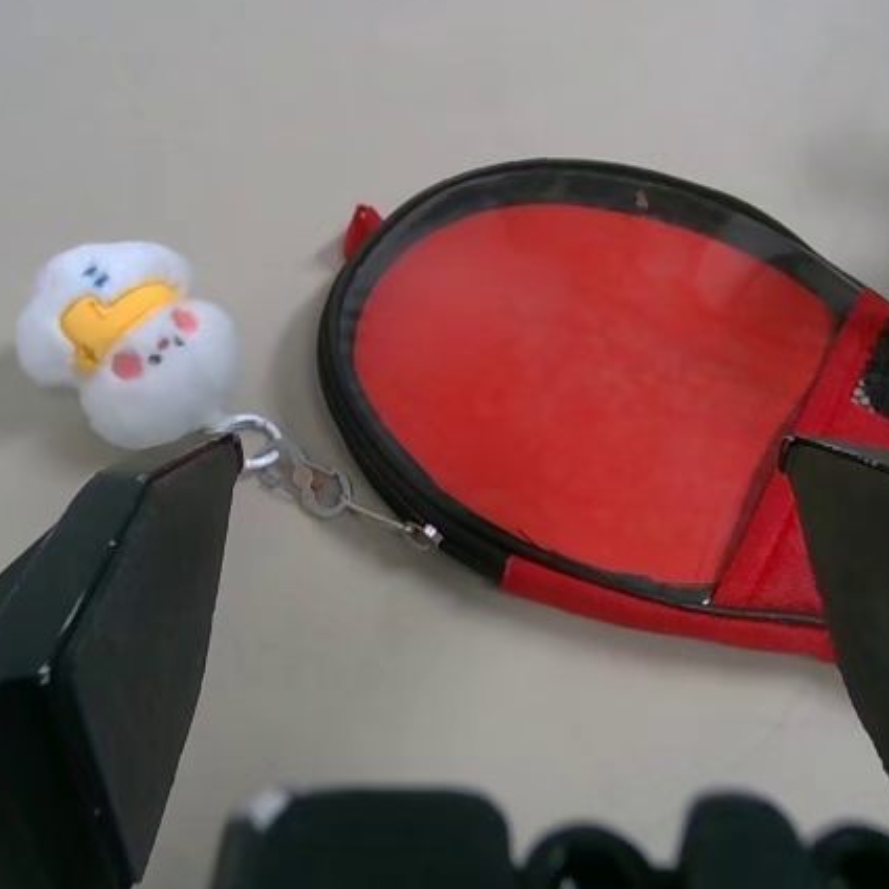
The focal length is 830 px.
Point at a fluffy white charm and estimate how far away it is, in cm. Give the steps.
Position in the image: (114, 330)
Opposite edges: (47, 267), (225, 417)
Size in the image = √((225 - 47)² + (417 - 267)²) = 233 px
Real size ≈ 5.9 cm
Distance from the camera = focal length × real size / size in the image = 830 × 5.9 / 233 = 21.0 cm
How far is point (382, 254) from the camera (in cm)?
25.6
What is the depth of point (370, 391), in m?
0.226
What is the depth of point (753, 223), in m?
0.275
